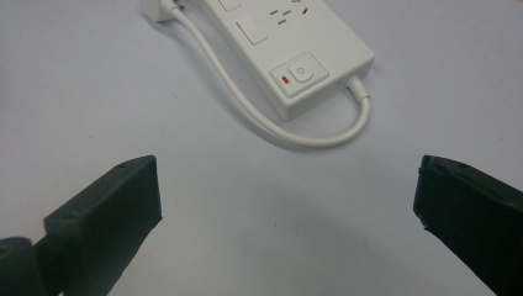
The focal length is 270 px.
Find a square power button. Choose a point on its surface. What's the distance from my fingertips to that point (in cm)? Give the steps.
Where the fingertips would meet: at (282, 163), depth ≈ 11.2 cm
Square power button: at (296, 75), depth ≈ 20.0 cm
Ahead = object depth - fingertip depth = 20.0 - 11.2 = 8.8 cm
Right of the fingertips ≈ 1.8 cm
Down from the fingertips ≈ -6.0 cm
Distance = √(ahead² + right² + down²) = √(8.8² + 1.8² + (-6.0)²) = 10.8 cm
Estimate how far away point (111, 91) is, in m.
0.237
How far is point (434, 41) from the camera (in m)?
0.241
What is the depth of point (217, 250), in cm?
18.1
